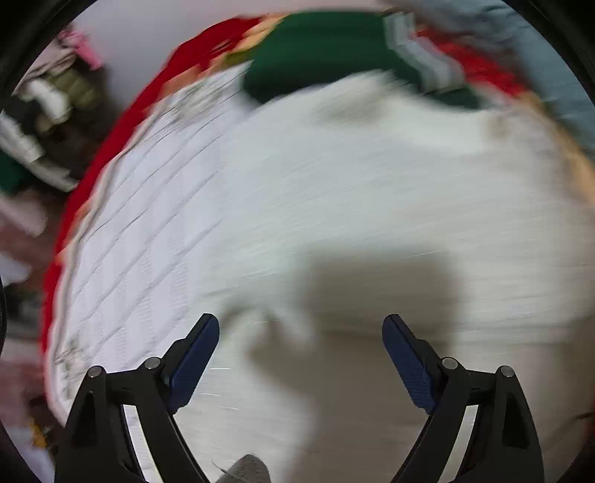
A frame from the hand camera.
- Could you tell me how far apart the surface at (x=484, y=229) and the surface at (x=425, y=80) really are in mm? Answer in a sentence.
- The surface at (x=484, y=229) and the surface at (x=425, y=80) are 182 mm apart.
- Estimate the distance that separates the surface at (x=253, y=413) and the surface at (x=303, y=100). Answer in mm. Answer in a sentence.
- From the surface at (x=253, y=413) to the surface at (x=303, y=100) it is 310 mm.
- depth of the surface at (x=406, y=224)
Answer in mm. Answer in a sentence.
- Measured from the camera, the surface at (x=406, y=224) is 183 mm away.
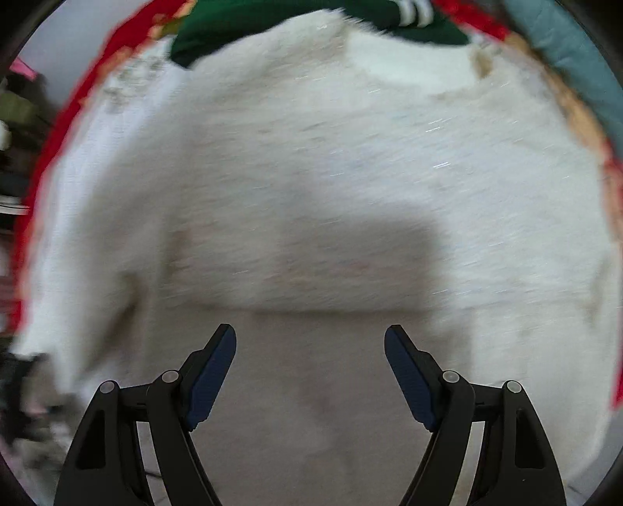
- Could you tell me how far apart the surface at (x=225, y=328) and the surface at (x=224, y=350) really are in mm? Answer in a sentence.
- The surface at (x=225, y=328) and the surface at (x=224, y=350) are 12 mm apart.
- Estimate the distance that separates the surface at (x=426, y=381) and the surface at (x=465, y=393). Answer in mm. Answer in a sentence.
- From the surface at (x=426, y=381) to the surface at (x=465, y=393) it is 16 mm.
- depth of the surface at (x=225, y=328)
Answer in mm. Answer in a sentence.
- Measured from the camera, the surface at (x=225, y=328) is 107 mm away.
